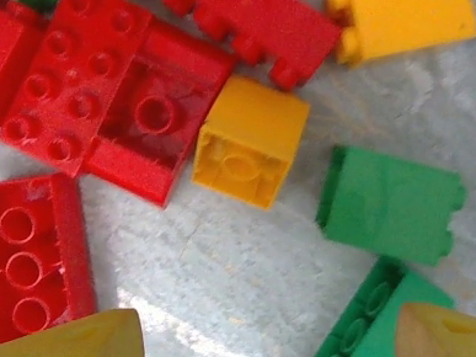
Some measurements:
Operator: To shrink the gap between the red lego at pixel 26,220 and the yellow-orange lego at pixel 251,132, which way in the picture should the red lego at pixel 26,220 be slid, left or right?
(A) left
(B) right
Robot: B
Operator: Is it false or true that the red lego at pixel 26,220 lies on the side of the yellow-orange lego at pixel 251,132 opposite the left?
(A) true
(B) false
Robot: B
